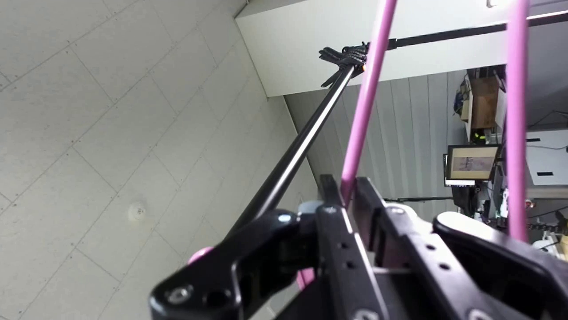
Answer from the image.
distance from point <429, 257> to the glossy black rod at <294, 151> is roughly 11.0 inches
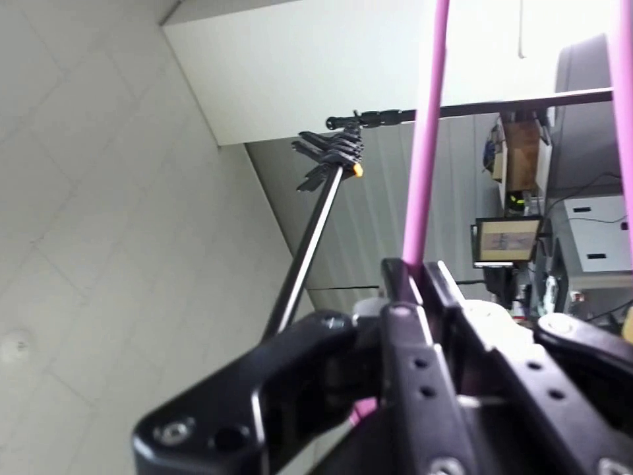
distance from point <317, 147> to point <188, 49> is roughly 85.1 inches
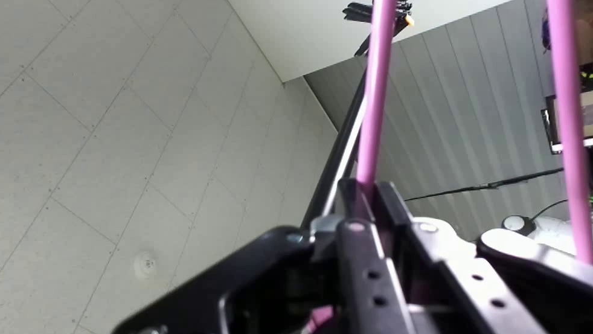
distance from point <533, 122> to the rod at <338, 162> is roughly 145.8 inches
